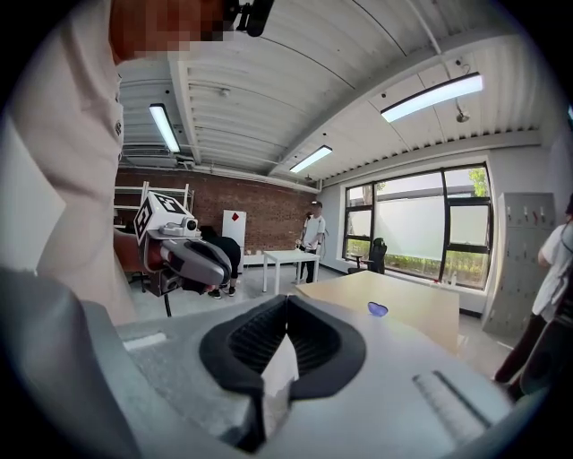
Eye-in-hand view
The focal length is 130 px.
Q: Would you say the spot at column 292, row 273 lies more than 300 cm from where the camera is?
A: Yes.
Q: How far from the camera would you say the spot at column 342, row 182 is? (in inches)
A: About 154.9 in.
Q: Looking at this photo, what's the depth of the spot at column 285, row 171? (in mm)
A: About 3996 mm.
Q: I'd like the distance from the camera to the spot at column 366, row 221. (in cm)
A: About 350.8 cm.
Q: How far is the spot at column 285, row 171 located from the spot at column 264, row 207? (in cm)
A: About 128.6 cm.
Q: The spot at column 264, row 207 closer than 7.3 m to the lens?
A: Yes.
